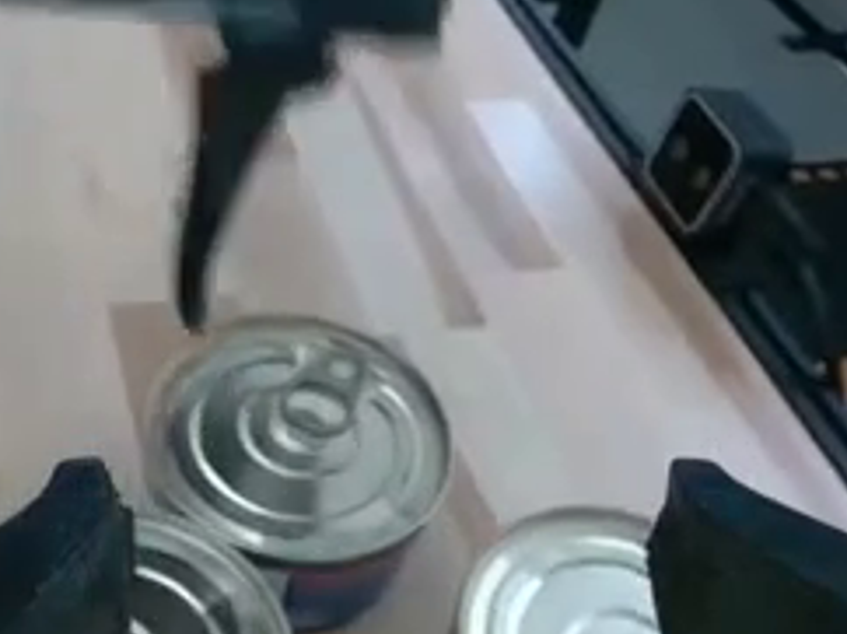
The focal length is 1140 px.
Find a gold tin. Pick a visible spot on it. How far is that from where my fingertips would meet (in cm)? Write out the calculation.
Where the fingertips would meet: at (388, 525), depth ≈ 11.0 cm
Gold tin: at (295, 439), depth ≈ 31.2 cm
Forward = object depth - fingertip depth = 31.2 - 11.0 = 20.2 cm
Right of the fingertips ≈ -0.7 cm
Down from the fingertips ≈ 1.2 cm
Total distance = √(forward² + right² + down²) = √(20.2² + (-0.7)² + 1.2²) = 20.2 cm
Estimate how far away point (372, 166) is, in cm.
47.3
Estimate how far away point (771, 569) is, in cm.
8.2
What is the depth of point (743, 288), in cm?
44.4
